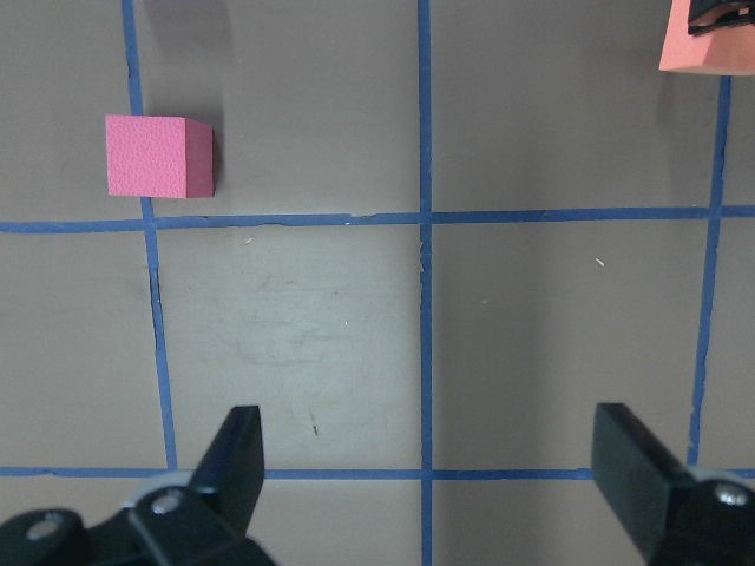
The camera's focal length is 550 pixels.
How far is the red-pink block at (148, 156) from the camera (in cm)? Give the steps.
Actual size ≈ 7.7 cm
Edges: (107, 156), (211, 156)
Apparent size = 211 - 107 = 104 px
Depth = focal length × actual size / apparent size = 550 × 7.7 / 104 = 40.7 cm
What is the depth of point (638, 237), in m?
0.463
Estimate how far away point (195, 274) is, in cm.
48.5
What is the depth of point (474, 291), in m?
0.477
